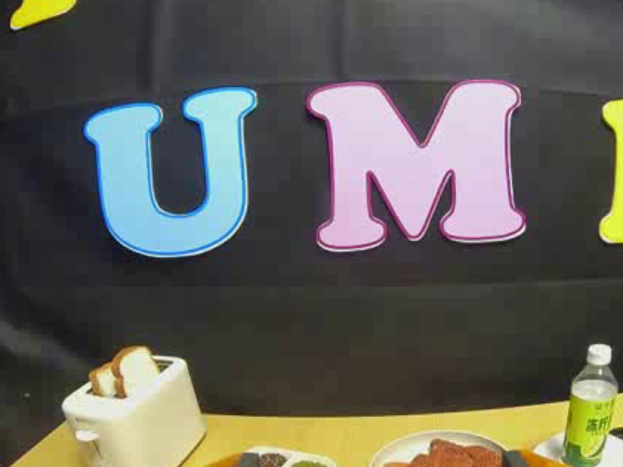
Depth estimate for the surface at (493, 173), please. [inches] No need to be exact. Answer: 32 in.
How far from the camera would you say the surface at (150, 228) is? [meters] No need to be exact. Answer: It's roughly 0.89 m from the lens.
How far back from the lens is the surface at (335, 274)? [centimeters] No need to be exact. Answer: 86 cm.
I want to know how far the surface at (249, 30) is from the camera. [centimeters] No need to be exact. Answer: 82 cm, roughly.
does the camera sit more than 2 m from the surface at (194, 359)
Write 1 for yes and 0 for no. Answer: 0
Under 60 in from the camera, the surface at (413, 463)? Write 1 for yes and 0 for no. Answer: 1
